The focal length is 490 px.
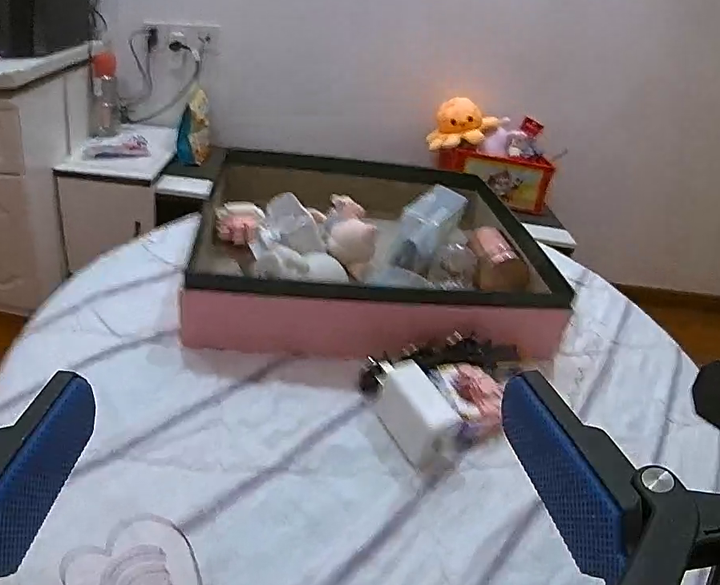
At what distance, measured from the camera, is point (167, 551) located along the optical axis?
196 mm

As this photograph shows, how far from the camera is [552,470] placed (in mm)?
89

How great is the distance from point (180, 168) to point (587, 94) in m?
1.338

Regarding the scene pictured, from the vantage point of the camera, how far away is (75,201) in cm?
117.8

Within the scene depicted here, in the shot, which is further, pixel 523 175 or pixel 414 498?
pixel 523 175

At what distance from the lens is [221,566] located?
0.197 meters

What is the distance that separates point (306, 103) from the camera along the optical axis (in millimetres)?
1443

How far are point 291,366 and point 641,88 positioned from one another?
1.704 metres

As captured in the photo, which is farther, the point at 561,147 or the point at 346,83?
the point at 561,147

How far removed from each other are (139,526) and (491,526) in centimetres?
18.0

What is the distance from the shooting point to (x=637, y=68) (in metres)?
1.397

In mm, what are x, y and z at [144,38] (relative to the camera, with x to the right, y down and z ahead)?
(-652, -779, 1270)

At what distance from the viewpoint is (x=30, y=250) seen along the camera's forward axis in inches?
43.36

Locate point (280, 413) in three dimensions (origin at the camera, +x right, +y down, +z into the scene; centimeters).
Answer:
(-4.6, 7.3, 28.7)

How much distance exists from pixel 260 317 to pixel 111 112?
1.326m

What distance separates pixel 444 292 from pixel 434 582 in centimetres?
18.2

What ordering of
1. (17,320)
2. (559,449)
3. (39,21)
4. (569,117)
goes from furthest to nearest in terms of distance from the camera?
(569,117) > (17,320) > (39,21) > (559,449)

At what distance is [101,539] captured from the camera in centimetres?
19.0

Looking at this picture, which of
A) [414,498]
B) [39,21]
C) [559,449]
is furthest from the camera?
[39,21]

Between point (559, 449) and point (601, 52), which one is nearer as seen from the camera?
point (559, 449)

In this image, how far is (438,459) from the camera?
10.97 inches

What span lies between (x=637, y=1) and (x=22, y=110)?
1882 millimetres

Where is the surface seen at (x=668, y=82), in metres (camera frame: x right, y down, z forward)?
(1.154, -0.703, 1.424)
